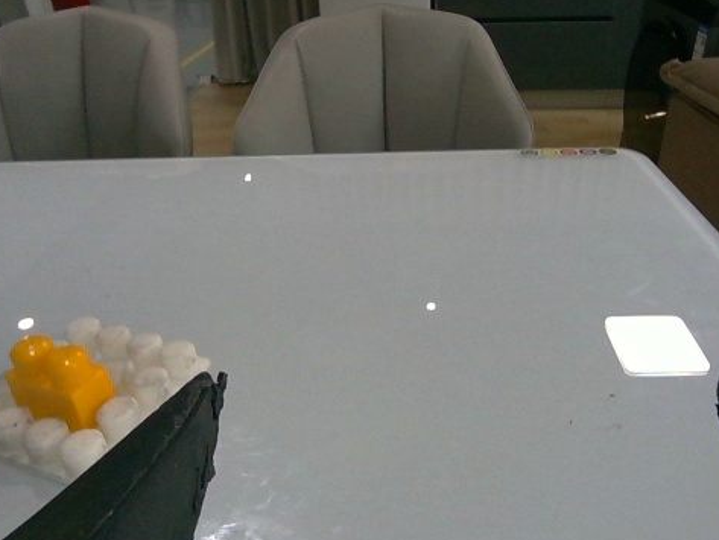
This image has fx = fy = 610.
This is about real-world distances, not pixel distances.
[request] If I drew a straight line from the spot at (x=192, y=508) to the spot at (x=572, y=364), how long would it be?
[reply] Measured point to point, the spot at (x=192, y=508) and the spot at (x=572, y=364) are 44.0cm apart.
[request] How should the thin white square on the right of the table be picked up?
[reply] Grip it gently by two opposite edges, since it lies flat and is too thin to grab easily from above.
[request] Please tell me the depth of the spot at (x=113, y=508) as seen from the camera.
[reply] The spot at (x=113, y=508) appears at a camera distance of 7.3cm.
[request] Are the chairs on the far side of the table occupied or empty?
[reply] Empty
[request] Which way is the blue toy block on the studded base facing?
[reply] The toy block on the studded base isn't blue; it is yellow-orange.
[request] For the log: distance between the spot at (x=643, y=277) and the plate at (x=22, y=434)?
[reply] The spot at (x=643, y=277) and the plate at (x=22, y=434) sit about 54.0cm from each other.
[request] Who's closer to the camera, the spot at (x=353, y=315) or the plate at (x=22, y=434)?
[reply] Looking at the spot at (x=353, y=315) and the plate at (x=22, y=434), the camera sits closer to the plate at (x=22, y=434).
